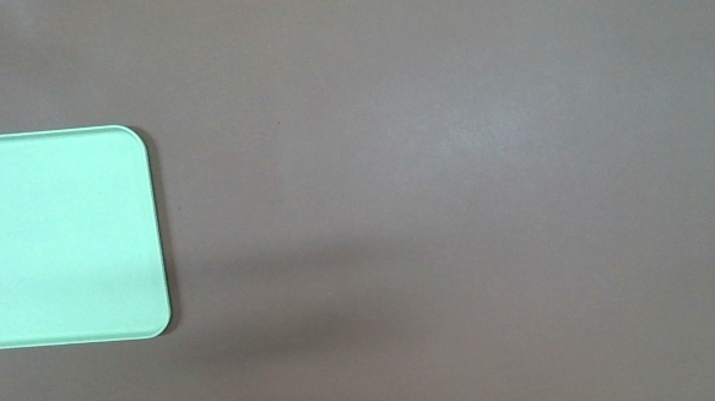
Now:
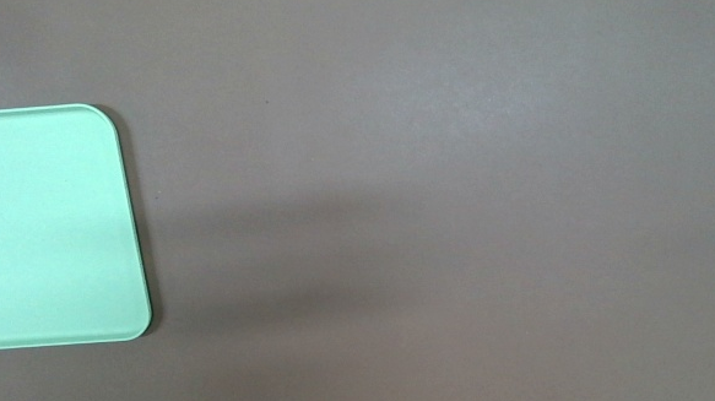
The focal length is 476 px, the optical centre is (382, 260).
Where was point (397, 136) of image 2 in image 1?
[394, 152]
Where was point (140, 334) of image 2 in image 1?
[159, 333]
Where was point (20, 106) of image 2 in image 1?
[63, 127]
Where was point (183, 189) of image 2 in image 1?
[203, 200]
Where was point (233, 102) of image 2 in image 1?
[250, 123]
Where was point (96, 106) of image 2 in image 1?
[129, 126]
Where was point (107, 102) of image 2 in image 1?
[138, 122]
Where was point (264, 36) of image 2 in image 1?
[277, 66]
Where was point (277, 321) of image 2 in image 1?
[286, 321]
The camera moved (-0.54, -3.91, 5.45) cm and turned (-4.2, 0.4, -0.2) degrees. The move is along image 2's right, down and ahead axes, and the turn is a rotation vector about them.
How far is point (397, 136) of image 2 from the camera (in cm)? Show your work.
In image 1: (394, 152)
Lens distortion: small
With the camera's turn undone = (394, 152) rotated by (4.2, -0.4, 0.2) degrees = (391, 115)
Disparity in y = 115 − 136 = -21 px
Pixels from centre = 115 − 260 = -145 px
Depth = (focal length × move down − pixels from centre × move ahead) / disparity = (476 × (-3.91) − (-145) × 5.45) / (-21) = (-1861.16 − (-790.25)) / (-21) = -1070.91 / (-21) = 51.0 cm
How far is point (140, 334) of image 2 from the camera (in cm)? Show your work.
In image 1: (159, 333)
Lens distortion: small
With the camera's turn undone = (159, 333) rotated by (4.2, -0.4, 0.2) degrees = (157, 297)
Disparity in y = 297 − 334 = -37 px
Pixels from centre = 297 − 260 = 37 px
Depth = (focal length × move down − pixels from centre × move ahead) / disparity = (476 × (-3.91) − 37 × 5.45) / (-37) = (-1861.16 − 201.65) / (-37) = -2062.81 / (-37) = 55.8 cm
